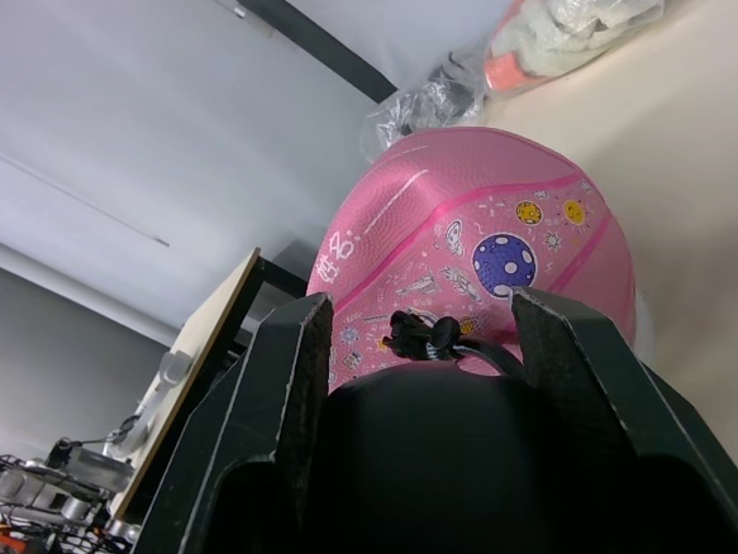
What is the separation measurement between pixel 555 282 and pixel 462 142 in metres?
0.07

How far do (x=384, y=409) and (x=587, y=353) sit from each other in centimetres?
3.0

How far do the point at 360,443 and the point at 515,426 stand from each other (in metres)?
0.02

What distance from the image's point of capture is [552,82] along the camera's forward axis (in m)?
0.49

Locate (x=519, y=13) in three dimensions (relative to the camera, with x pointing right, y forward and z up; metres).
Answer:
(0.150, 0.485, 0.262)

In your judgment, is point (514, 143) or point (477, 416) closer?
point (477, 416)

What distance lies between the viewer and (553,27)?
0.42 meters

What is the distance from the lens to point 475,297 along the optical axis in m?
0.20

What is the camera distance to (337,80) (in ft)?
3.31

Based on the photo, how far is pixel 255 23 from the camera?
967 millimetres

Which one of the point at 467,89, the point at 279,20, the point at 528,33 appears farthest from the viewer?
the point at 279,20

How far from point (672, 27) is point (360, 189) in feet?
0.98

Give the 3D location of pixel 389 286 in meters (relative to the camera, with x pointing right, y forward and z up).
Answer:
(0.010, 0.252, -0.005)

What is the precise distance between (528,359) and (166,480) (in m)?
0.06

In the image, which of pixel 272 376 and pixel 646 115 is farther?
pixel 646 115

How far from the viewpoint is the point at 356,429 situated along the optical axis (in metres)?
0.07

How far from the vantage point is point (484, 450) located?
0.07m

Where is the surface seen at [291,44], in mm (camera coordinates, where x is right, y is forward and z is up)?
(-155, 985, 466)

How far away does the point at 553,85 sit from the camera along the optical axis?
1.589 feet

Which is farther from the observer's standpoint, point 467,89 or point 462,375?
point 467,89

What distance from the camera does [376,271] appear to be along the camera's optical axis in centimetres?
25.3

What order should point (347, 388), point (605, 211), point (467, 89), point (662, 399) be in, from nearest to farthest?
point (662, 399)
point (347, 388)
point (605, 211)
point (467, 89)

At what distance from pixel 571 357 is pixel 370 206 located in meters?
0.18
